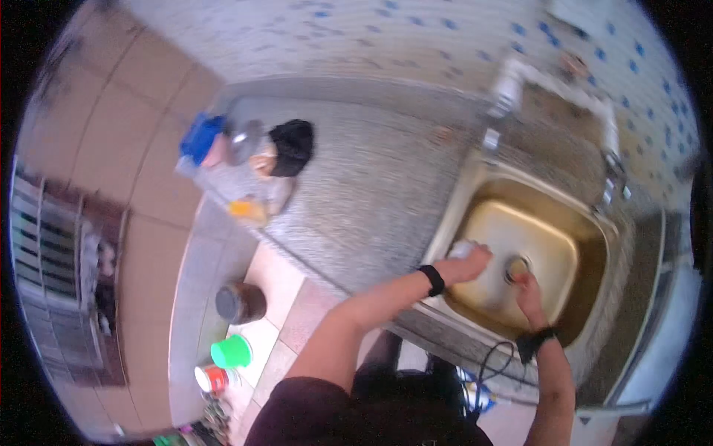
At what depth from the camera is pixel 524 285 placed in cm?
44.8

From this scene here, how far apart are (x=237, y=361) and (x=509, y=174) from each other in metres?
2.51

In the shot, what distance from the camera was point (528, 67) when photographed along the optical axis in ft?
0.80

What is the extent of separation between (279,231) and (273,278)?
44.55 inches

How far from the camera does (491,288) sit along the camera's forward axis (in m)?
0.63

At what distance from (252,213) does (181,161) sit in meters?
1.03

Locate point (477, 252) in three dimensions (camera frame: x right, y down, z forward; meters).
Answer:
(0.240, 0.068, 0.428)

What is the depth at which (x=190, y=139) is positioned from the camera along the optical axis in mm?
1087

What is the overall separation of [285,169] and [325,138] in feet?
0.59

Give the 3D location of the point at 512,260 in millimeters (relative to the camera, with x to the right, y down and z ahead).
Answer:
(484, 133, 609)

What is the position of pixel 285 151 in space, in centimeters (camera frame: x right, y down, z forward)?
(-27.5, -24.3, 77.0)

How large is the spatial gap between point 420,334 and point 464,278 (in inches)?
8.07

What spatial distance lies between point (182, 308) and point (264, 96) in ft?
6.09

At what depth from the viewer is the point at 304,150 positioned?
0.76 meters

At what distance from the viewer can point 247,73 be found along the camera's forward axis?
87.6cm

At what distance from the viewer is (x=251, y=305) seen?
1.79m

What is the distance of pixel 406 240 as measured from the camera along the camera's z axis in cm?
58.3

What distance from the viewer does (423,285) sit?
398 millimetres
